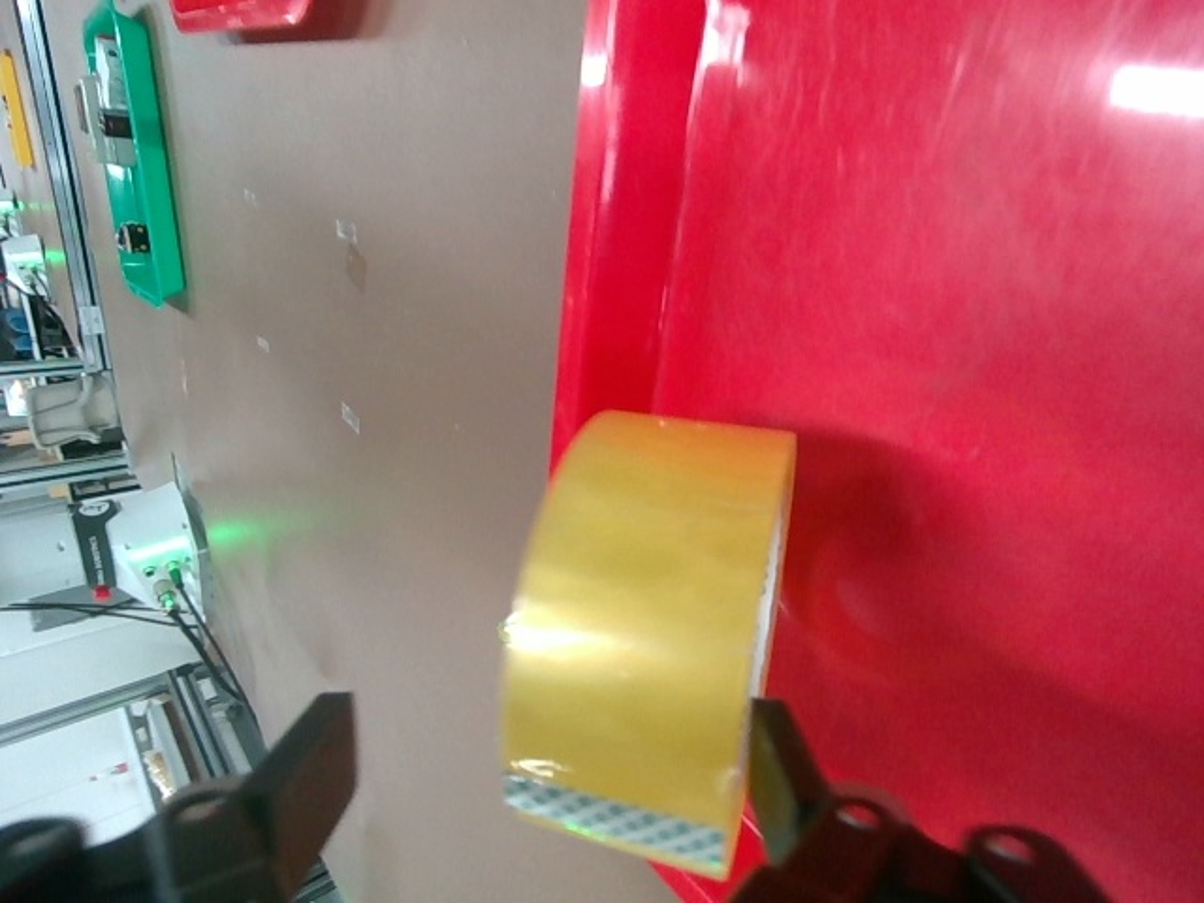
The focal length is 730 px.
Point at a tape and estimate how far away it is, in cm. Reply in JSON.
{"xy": [649, 623], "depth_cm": 15.9}
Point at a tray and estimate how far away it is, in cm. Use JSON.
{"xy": [939, 285], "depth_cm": 18.3}
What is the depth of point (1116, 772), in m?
0.172
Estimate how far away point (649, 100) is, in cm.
22.9
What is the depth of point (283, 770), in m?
0.121
